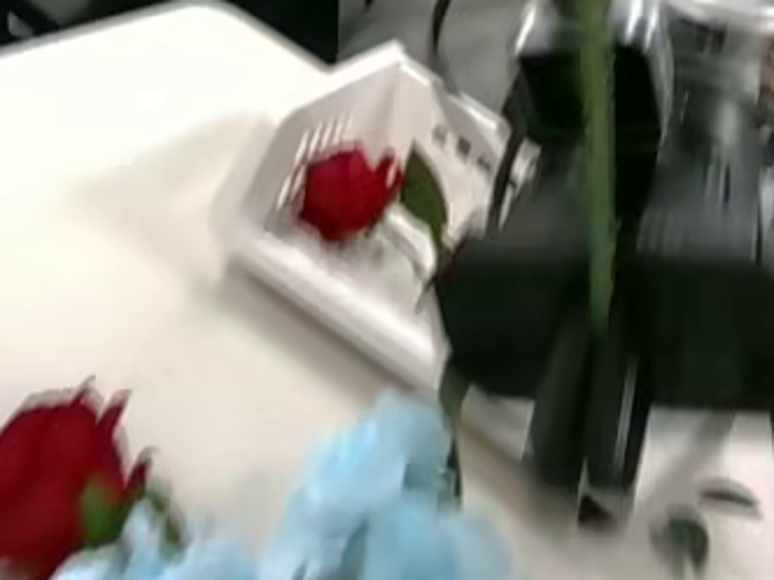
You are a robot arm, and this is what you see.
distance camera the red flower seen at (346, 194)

In this image, the depth of the red flower seen at (346, 194) is roughly 696 mm.

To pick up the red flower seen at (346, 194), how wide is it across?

To grasp the red flower seen at (346, 194), the gripper must open about 68 mm.

